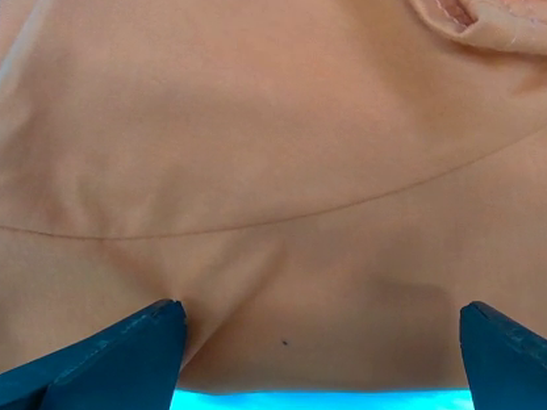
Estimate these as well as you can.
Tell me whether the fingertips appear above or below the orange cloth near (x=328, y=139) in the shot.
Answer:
Below.
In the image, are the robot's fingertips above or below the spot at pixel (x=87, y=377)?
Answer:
Above.
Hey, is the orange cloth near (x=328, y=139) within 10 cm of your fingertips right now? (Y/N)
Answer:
Y.
